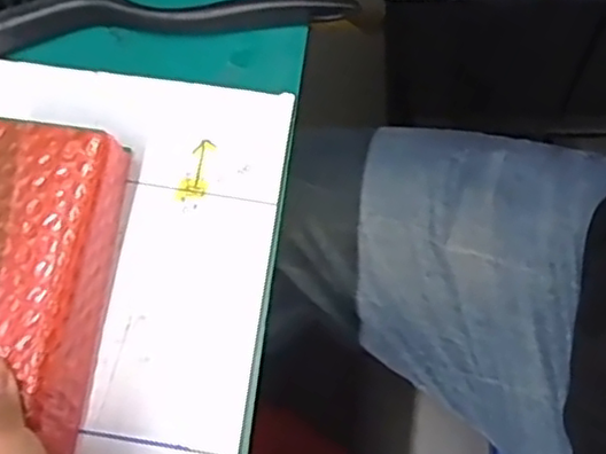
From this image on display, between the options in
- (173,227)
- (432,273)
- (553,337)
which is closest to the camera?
(173,227)

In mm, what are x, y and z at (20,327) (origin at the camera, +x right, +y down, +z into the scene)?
(-114, 41, 322)

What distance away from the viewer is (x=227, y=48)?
392 mm

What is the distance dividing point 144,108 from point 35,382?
5.70 inches

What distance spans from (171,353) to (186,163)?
9.4 cm

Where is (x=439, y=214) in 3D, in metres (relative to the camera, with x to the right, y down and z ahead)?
(0.102, -0.009, 0.530)

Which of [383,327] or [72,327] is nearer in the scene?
[72,327]

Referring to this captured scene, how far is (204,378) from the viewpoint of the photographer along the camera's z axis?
34.7 centimetres

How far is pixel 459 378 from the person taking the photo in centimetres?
53.8

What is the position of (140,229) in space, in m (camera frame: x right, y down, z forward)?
(-0.077, 0.001, 0.370)

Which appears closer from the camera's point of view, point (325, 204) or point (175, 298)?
point (175, 298)

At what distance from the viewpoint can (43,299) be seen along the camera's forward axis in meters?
0.325

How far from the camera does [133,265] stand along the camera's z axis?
1.202ft

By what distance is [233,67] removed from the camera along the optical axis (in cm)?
38.8

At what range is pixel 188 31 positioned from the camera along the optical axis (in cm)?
39.1

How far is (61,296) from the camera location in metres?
0.328

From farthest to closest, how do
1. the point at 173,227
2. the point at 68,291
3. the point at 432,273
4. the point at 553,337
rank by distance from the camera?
the point at 432,273 → the point at 553,337 → the point at 173,227 → the point at 68,291

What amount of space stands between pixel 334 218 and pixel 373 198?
0.034m

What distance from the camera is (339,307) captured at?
1.913 feet

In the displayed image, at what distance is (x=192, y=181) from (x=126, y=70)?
73 mm

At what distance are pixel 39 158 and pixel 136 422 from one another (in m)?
0.125

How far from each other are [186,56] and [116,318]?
0.140 m

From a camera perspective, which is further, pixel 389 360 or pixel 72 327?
pixel 389 360
